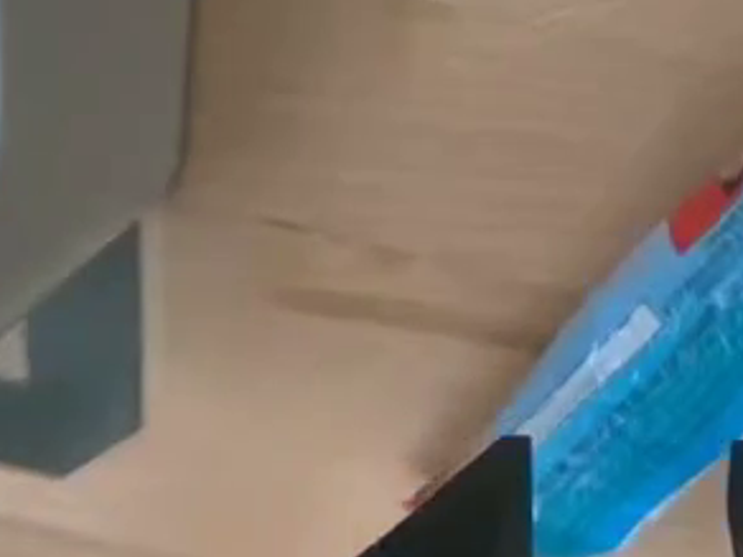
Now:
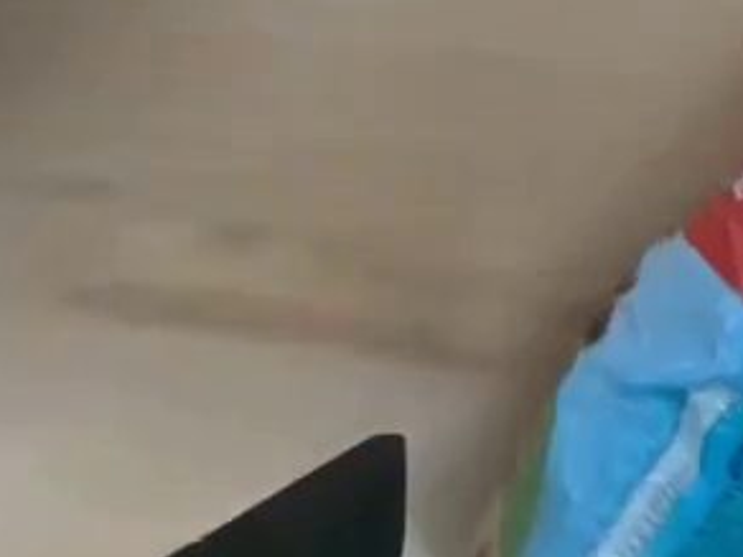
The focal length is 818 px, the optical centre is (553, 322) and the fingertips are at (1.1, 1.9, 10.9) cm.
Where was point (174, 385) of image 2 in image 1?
[343, 360]
